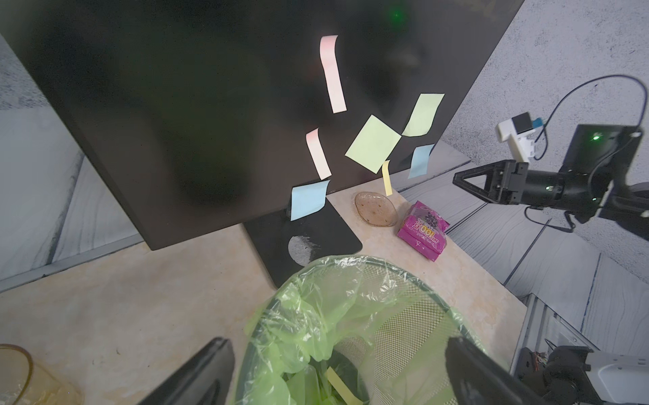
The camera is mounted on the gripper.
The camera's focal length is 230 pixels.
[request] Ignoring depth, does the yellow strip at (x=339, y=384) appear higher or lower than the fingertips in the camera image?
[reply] Lower.
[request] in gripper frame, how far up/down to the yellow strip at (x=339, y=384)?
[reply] Down by 328 millimeters.
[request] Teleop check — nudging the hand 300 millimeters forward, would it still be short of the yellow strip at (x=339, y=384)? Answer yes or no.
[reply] No.
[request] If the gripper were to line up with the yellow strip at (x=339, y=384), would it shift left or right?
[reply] Right.
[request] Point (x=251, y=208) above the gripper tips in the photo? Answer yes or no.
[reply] Yes.
